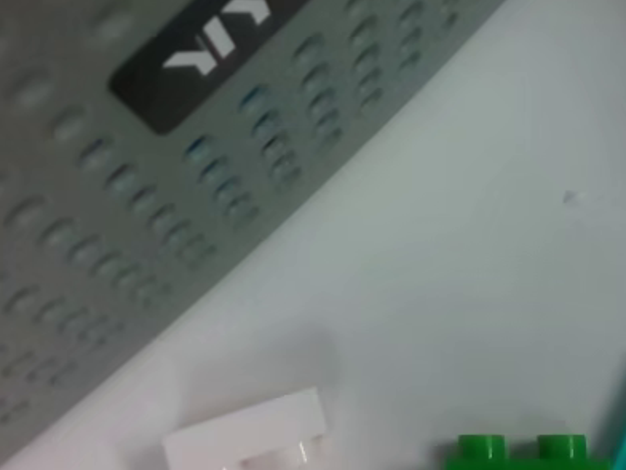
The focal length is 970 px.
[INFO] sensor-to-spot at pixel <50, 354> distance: 155 millimetres
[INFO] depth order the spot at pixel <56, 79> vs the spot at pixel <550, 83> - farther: the spot at pixel <550, 83>
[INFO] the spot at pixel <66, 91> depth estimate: 98 millimetres
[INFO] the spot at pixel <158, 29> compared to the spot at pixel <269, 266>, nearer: the spot at pixel <158, 29>
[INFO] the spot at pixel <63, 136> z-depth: 104 millimetres
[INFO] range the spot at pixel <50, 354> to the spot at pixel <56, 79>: 71 millimetres
